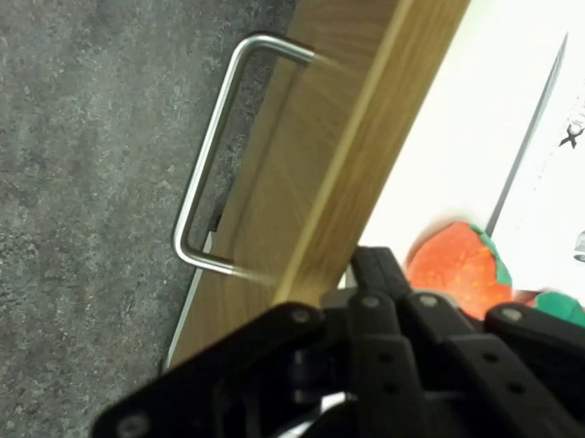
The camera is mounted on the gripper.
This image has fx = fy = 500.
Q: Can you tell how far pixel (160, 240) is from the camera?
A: 105.1 centimetres
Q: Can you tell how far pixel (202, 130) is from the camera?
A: 98.4 centimetres
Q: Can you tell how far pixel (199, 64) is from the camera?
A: 93.7 centimetres
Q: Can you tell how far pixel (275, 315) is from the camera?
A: 12.0 centimetres
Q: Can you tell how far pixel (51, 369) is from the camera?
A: 111.0 centimetres
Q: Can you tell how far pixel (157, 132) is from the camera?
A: 97.2 centimetres
